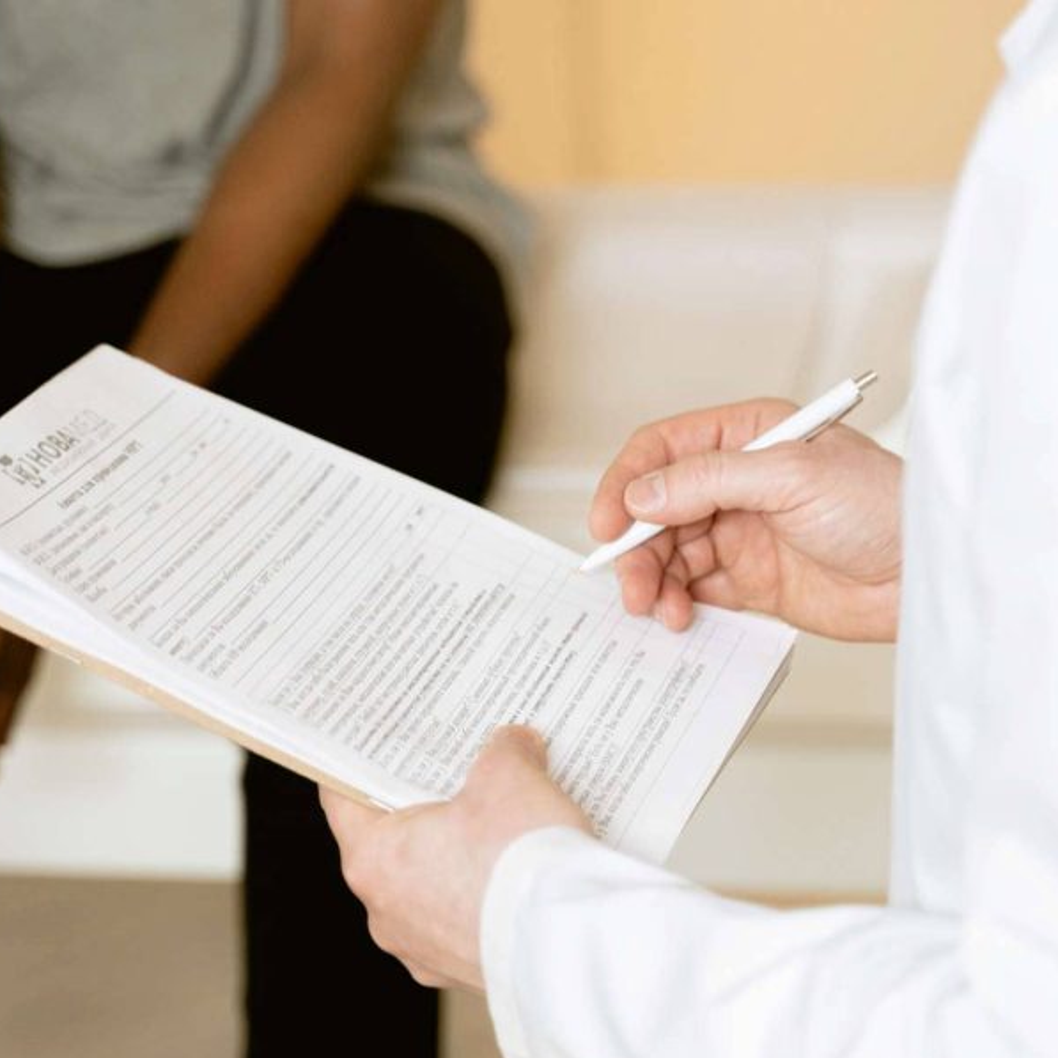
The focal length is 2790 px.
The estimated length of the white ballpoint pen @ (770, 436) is 0.130 m.
